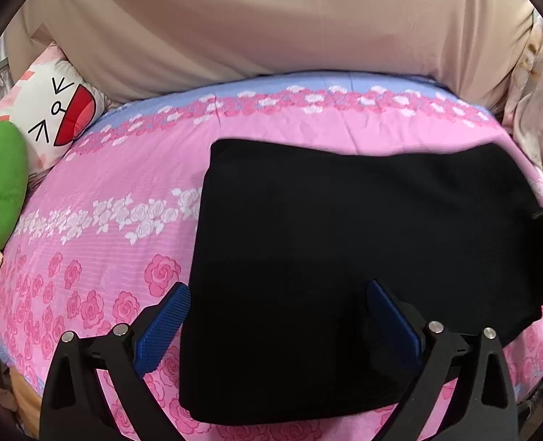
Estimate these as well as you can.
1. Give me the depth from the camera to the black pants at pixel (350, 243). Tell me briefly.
It's about 15.7 cm away.
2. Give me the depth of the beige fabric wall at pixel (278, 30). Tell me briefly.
It's about 30.9 cm away.
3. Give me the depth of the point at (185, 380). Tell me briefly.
It's about 10.3 cm away.
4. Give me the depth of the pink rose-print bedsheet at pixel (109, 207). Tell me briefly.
It's about 23.4 cm away.
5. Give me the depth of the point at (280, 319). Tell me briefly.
It's about 12.7 cm away.
